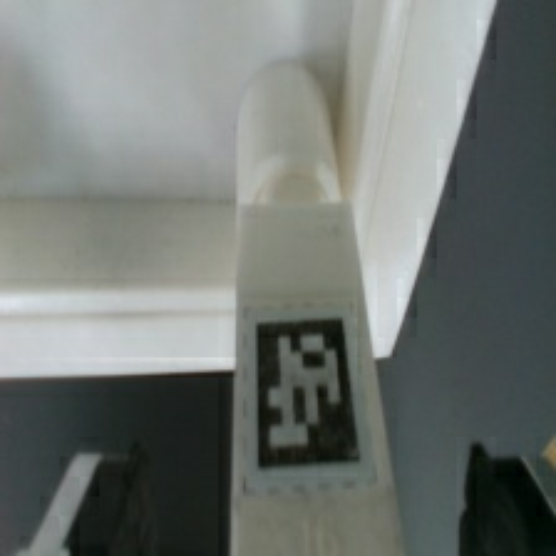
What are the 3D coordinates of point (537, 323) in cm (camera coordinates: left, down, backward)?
(-13.6, 1.5, -21.0)

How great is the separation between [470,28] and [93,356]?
13.6 centimetres

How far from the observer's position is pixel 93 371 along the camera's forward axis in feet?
0.49

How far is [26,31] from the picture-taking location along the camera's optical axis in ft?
0.39

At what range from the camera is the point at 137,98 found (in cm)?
13.0

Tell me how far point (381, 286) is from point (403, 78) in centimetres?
4.9

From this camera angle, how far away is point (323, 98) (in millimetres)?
130

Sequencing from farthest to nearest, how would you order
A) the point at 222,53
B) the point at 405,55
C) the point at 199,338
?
the point at 199,338, the point at 222,53, the point at 405,55

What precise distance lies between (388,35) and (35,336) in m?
0.13

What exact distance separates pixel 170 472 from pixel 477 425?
201 millimetres

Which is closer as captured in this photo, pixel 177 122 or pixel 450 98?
pixel 450 98

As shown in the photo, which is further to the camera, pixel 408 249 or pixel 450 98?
pixel 408 249

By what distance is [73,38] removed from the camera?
0.12 meters

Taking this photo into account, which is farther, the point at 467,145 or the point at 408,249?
the point at 467,145

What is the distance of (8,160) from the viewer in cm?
13.7

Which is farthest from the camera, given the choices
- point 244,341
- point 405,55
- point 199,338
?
point 199,338

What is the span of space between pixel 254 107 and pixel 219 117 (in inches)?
0.67

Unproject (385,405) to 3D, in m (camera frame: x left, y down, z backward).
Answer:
(-0.063, 0.045, -0.236)

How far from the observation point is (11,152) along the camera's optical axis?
136 mm

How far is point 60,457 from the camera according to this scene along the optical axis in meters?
0.24

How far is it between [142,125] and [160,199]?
2.0 centimetres

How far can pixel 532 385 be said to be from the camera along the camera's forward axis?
23.8cm

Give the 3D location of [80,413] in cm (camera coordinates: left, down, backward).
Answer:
(11.1, 4.3, -21.8)
